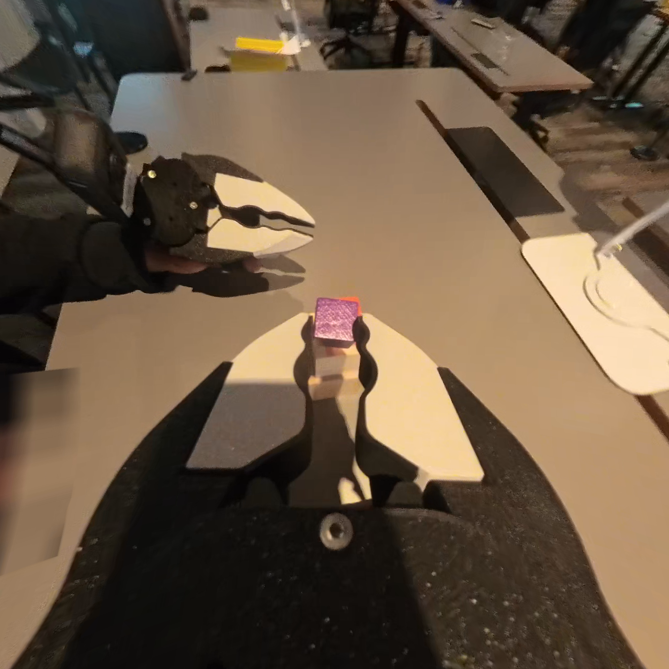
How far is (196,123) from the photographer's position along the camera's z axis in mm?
498

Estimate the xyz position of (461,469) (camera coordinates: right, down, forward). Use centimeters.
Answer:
(2.8, 3.0, 6.2)

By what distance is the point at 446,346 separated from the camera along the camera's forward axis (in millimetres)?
312

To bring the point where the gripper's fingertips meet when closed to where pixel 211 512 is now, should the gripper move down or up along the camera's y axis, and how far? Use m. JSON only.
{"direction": "down", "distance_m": 0.043}

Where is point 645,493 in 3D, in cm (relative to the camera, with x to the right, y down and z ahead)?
(28.0, 14.3, 25.3)

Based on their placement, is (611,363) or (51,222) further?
(611,363)

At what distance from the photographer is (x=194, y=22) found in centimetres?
185.7

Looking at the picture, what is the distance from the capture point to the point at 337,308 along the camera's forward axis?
134 millimetres

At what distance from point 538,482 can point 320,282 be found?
1.005 feet

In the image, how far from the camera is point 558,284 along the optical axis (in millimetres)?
362

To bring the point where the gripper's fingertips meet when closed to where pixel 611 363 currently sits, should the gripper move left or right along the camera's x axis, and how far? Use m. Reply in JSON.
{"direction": "right", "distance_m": 0.307}

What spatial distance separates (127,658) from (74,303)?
1.262 feet

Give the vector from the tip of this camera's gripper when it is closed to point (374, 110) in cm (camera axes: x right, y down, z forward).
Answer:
(8.0, -43.7, 41.9)

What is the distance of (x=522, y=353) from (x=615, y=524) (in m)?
0.162

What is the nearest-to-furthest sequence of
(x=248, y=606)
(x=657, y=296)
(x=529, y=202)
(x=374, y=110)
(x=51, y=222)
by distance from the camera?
(x=248, y=606) < (x=51, y=222) < (x=657, y=296) < (x=529, y=202) < (x=374, y=110)

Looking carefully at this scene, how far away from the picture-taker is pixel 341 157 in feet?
1.563

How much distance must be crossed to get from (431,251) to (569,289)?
179mm

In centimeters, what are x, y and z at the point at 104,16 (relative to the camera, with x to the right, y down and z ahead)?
(-138.1, -190.8, 168.7)

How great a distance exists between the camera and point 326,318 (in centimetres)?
13.2

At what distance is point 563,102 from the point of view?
2314 mm

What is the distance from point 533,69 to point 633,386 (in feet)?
9.028

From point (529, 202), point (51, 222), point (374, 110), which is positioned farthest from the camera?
point (374, 110)

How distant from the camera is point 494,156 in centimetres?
50.7

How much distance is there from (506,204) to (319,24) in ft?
16.198

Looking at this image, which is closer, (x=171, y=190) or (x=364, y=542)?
(x=364, y=542)

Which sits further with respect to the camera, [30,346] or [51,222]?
[30,346]

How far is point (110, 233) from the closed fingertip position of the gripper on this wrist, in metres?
0.280
